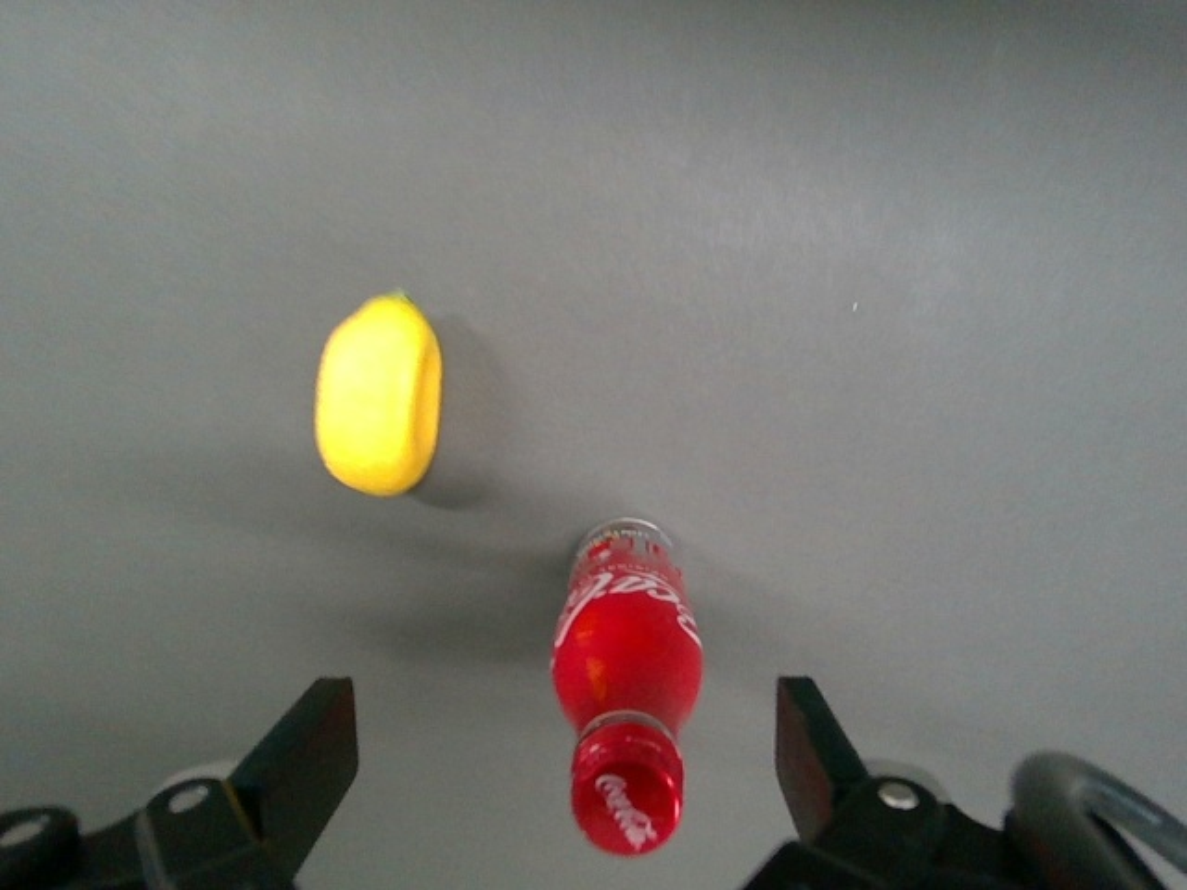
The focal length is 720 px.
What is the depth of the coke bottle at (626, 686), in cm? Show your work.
True size ≈ 4.2 cm
Edges: (555, 686), (700, 686)
Size in the image = 700 - 555 = 145 px
Depth = focal length · true size / size in the image = 720 · 4.2 / 145 = 20.9 cm
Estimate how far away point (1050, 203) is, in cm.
31.2
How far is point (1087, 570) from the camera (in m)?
0.334
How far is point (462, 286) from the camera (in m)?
0.320
